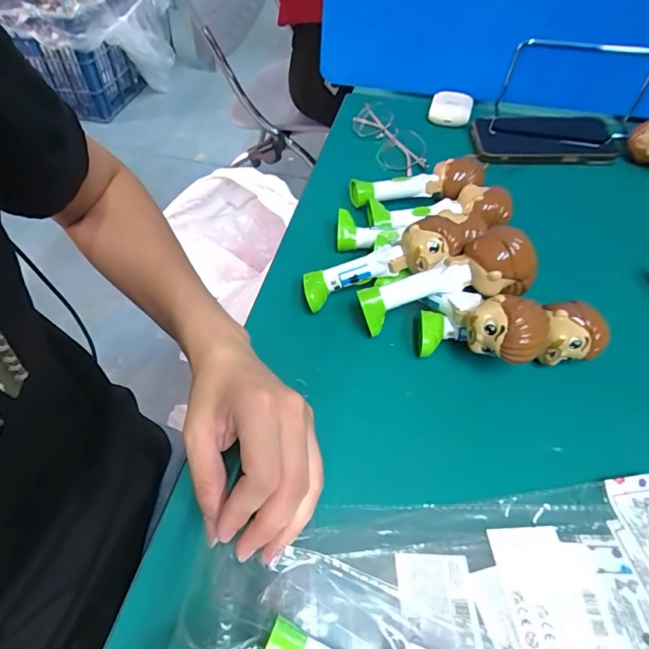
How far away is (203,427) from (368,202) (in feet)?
0.90

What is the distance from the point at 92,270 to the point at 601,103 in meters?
1.23

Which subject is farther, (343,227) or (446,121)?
(446,121)

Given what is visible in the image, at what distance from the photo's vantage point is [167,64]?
2258 millimetres

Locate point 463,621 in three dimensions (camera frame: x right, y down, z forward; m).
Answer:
(0.072, 0.156, 0.241)

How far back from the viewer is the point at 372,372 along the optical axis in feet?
1.10

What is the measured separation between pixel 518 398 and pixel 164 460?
11.73 inches

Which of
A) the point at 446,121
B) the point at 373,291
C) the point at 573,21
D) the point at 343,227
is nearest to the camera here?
the point at 373,291

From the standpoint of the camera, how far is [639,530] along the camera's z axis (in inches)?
10.83

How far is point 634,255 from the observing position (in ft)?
1.40

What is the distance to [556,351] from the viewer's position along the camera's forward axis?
0.32 metres

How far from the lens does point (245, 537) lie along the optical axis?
0.22m

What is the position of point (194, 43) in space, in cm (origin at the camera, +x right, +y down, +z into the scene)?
(-72.2, -155.3, 235.8)

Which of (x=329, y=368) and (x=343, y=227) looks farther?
(x=343, y=227)

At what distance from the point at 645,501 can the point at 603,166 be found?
0.38 meters

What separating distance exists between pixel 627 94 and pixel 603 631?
0.56 meters

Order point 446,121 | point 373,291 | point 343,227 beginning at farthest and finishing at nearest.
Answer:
point 446,121 → point 343,227 → point 373,291

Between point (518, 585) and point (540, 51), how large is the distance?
54.7 centimetres

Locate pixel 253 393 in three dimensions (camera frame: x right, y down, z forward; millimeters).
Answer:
(-37, 35, 224)

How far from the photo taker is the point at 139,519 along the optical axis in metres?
0.31

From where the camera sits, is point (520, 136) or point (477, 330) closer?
point (477, 330)

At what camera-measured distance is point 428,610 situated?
242 millimetres

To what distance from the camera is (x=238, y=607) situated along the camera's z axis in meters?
0.23
